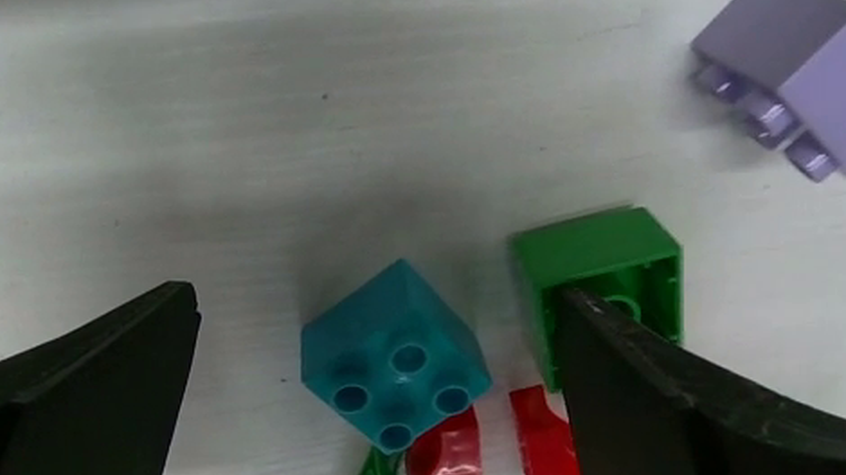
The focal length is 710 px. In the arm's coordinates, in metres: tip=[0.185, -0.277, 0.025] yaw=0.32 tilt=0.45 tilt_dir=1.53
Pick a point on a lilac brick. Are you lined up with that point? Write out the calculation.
Lilac brick: at (816, 78)
Where the gripper would land: (362, 262)
Gap right in the image ≈ 0.077 m
Gap up in the image ≈ 0.048 m
Image right, in the arm's axes = (cos(yaw), sin(yaw)) = (cos(0.32), sin(0.32)) = (0.949, 0.315)
Image up, in the arm's axes = (-sin(yaw), cos(yaw)) = (-0.315, 0.949)
Move = gap right * image right + gap up * image up = 0.077 * (0.949, 0.315) + 0.048 * (-0.315, 0.949) = (0.058, 0.070) m
Target = tip + move = (0.185, -0.277) + (0.058, 0.070) = (0.243, -0.207) m
Length of the move = sqrt(0.058^2 + 0.070^2) = 0.091 m
Lined up (within 0.02 m)? 0.091 >= 0.02, so no
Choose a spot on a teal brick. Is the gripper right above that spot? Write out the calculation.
Teal brick: at (395, 353)
Where the gripper would land: (362, 262)
Gap right in the image ≈ 0.004 m
Gap up in the image ≈ -0.012 m
Image right, in the arm's axes = (cos(yaw), sin(yaw)) = (cos(0.32), sin(0.32)) = (0.949, 0.315)
Image up, in the arm's axes = (-sin(yaw), cos(yaw)) = (-0.315, 0.949)
Move = gap right * image right + gap up * image up = 0.004 * (0.949, 0.315) + (-0.012) * (-0.315, 0.949) = (0.008, -0.010) m
Target = tip + move = (0.185, -0.277) + (0.008, -0.010) = (0.193, -0.287) m
Length of the move = sqrt(0.008^2 + (-0.010)^2) = 0.013 m
Lined up (within 0.02 m)? 0.013 < 0.02, so yes
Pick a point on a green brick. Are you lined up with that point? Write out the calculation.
Green brick: at (600, 279)
Where the gripper would land: (362, 262)
Gap right in the image ≈ 0.049 m
Gap up in the image ≈ 0.003 m
Image right, in the arm's axes = (cos(yaw), sin(yaw)) = (cos(0.32), sin(0.32)) = (0.949, 0.315)
Image up, in the arm's axes = (-sin(yaw), cos(yaw)) = (-0.315, 0.949)
Move = gap right * image right + gap up * image up = 0.049 * (0.949, 0.315) + 0.003 * (-0.315, 0.949) = (0.046, 0.018) m
Target = tip + move = (0.185, -0.277) + (0.046, 0.018) = (0.231, -0.259) m
Length of the move = sqrt(0.046^2 + 0.018^2) = 0.049 m
Lined up (within 0.02 m)? 0.049 >= 0.02, so no
